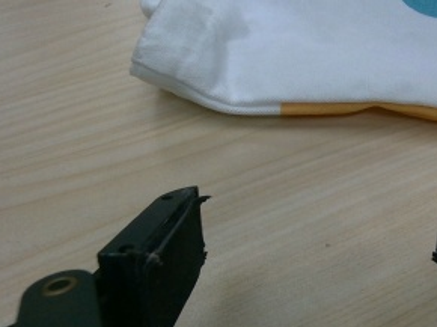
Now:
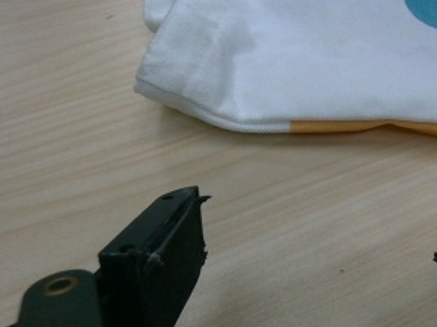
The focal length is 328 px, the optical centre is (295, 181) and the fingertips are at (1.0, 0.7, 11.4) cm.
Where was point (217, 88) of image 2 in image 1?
[210, 71]
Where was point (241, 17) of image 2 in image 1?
[236, 5]
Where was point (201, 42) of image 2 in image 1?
[195, 27]
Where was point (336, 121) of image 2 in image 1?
[325, 103]
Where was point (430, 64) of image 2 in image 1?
[417, 48]
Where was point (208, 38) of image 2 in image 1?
[202, 23]
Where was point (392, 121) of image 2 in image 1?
[379, 103]
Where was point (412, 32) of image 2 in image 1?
[402, 19]
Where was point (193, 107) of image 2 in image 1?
[187, 90]
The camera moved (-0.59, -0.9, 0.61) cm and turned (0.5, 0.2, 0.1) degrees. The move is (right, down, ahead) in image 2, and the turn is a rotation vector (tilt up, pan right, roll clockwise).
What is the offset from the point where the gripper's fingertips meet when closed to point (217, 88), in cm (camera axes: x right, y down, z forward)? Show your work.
Match in image 1: (210, 71)
Lens distortion: small
Corrected for the turn = (210, 71) rotated by (-0.5, -0.2, -0.1) degrees = (209, 74)
Parallax in y = 74 - 88 = -14 px
Pixels from centre = 74 - 181 = -107 px
Depth = (focal length * move down - pixels from centre * move ahead) / parallax = (328 * (-0.9) - (-107) * 0.61) / (-14) = (-295.2 - (-65.27)) / (-14) = -229.93 / (-14) = 16.4 cm
Right of the camera = (x - centre x) * depth / focal length = (217 - 295) * 16.4 / 328 = -3.9 cm
Down from the camera = (y - centre y) * depth / focal length = (88 - 181) * 16.4 / 328 = -4.6 cm
Offset = (right, down, depth) - fingertips = (-3.9, -4.6, 16.4) - (1.0, 0.7, 11.4) = (-4.9, -5.3, 5.0) cm
Between the fingers? no
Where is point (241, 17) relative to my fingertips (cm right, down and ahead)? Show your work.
Match in image 1: (236, 5)
Lens distortion: small
Corrected for the turn = (236, 5) rotated by (-0.5, -0.2, -0.1) degrees = (235, 9)
Parallax in y = 9 - 17 = -8 px, too small to triangulate
Depth ≈ 19.7 cm
Right of the camera = (x - centre x) * depth / focal length = (241 - 295) * 19.7 / 328 = -3.2 cm
Down from the camera = (y - centre y) * depth / focal length = (17 - 181) * 19.7 / 328 = -9.8 cm
Offset = (right, down, depth) - fingertips = (-3.2, -9.8, 19.7) - (1.0, 0.7, 11.4) = (-4.2, -10.5, 8.3) cm
Between the fingers? no
